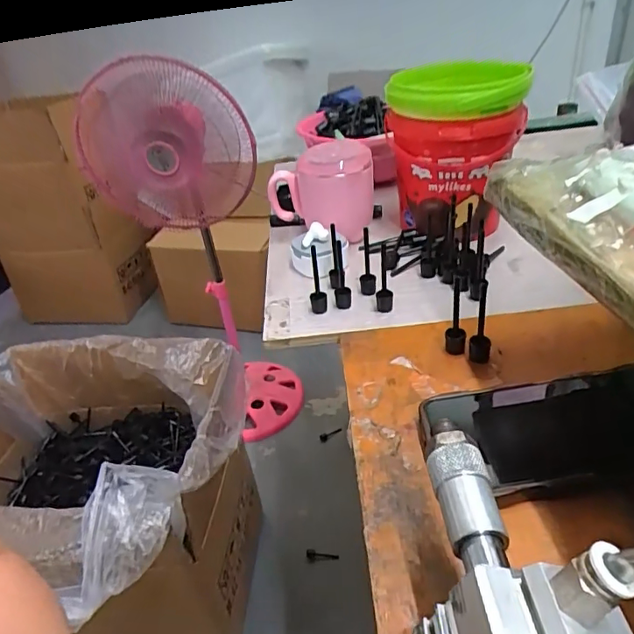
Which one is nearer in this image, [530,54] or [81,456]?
[81,456]

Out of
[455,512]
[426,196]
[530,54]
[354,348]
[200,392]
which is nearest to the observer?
[455,512]

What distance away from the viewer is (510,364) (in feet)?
1.223

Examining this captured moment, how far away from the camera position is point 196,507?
27.08 inches

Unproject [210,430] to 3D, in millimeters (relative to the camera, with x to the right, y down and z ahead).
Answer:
(-159, 170, 768)

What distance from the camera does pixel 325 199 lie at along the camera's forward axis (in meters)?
0.551

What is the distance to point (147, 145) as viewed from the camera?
0.957 m

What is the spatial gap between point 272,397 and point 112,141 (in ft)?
2.388

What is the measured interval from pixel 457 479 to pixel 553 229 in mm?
132

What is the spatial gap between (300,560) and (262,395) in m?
0.449

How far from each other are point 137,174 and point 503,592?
3.325 feet

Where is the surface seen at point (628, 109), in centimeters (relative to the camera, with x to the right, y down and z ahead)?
(24.4, -16.3, 40.2)

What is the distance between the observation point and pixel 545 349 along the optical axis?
374mm

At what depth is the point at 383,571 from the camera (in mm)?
255

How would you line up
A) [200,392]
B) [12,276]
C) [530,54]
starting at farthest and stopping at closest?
[12,276], [530,54], [200,392]

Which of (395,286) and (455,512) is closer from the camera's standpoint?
(455,512)

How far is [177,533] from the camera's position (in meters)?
0.679

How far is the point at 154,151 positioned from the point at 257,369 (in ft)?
2.258

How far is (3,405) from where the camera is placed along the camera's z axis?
92.3 cm

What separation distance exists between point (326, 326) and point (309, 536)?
30.73 inches

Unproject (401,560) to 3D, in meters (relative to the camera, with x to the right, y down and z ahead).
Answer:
(0.042, 0.122, 0.258)

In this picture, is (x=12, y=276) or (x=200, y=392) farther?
(x=12, y=276)

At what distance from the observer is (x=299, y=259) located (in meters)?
0.511
